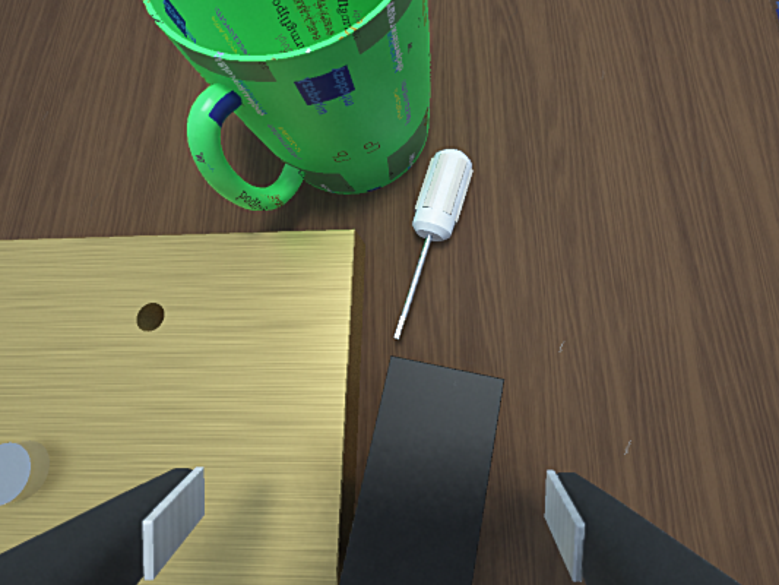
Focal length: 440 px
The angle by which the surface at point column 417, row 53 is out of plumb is 2 degrees.
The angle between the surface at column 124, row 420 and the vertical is 90 degrees.
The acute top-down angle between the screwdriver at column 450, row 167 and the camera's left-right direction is 72 degrees.
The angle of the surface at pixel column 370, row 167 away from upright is 5 degrees.
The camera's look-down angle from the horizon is 74 degrees.
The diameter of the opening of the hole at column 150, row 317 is 13 millimeters.
